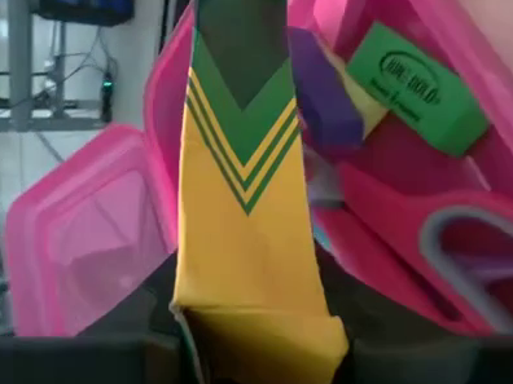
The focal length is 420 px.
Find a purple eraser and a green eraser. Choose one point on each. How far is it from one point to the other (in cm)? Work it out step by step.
Purple eraser: at (329, 105), depth ~ 14.2 cm
Green eraser: at (420, 85), depth ~ 13.1 cm
Gap across the image ~ 2.6 cm
Depth gap = 14.2 - 13.1 = 1.1 cm
Straight-line distance = sqrt(gap across the image**2 + depth gap**2) = sqrt(2.6**2 + 1.1**2) = 2.8 cm
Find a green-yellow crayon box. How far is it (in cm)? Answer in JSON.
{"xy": [245, 163], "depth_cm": 8.2}
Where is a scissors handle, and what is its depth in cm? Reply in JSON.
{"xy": [485, 254], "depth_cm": 12.3}
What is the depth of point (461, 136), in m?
0.124
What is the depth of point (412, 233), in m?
0.133
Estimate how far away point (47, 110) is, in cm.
228.4
